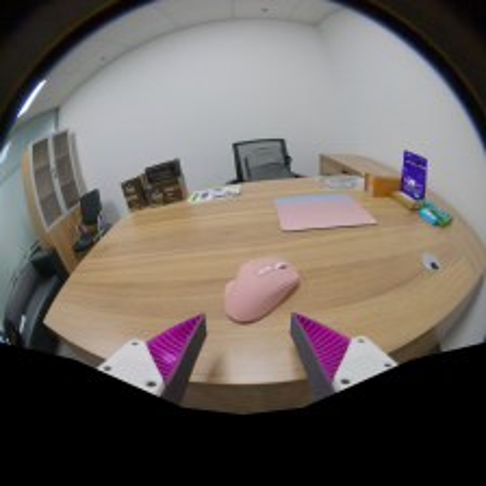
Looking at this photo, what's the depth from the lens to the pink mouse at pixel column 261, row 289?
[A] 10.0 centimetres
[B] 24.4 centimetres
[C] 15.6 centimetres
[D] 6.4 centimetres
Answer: [B] 24.4 centimetres
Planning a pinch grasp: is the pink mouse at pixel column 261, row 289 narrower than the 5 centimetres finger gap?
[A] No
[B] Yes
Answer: [A] No
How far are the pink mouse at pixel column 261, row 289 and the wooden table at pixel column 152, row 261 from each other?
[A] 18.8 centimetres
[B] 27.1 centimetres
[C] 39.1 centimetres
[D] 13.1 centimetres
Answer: [B] 27.1 centimetres
